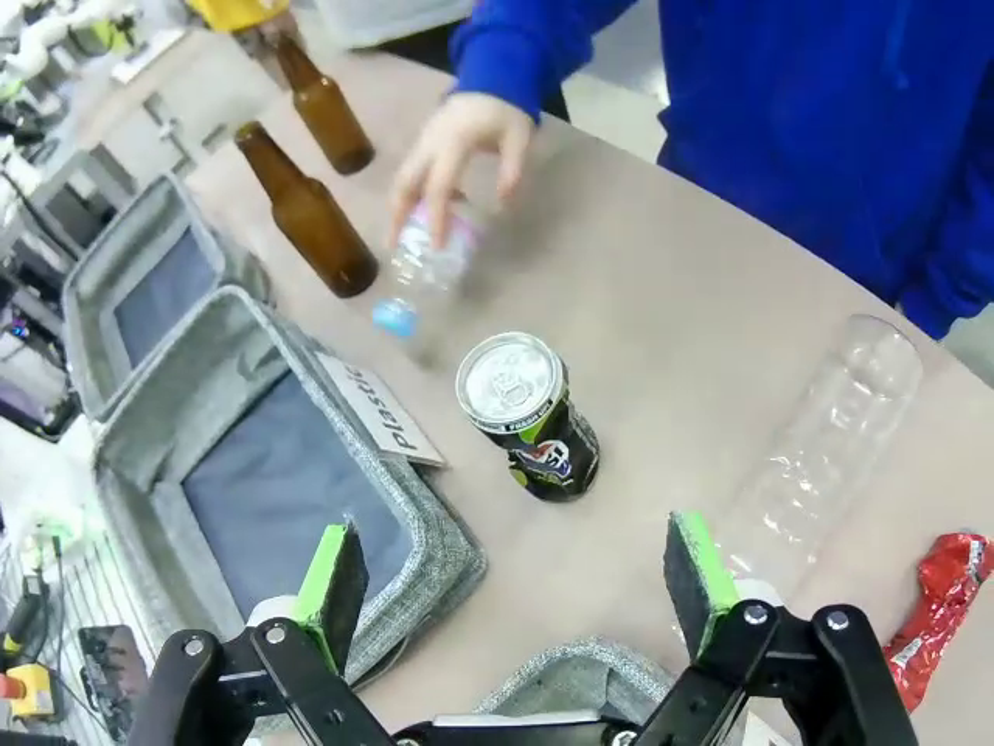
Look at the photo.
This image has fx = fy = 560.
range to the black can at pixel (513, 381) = 11.2 inches
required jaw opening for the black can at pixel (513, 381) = 1.8 inches
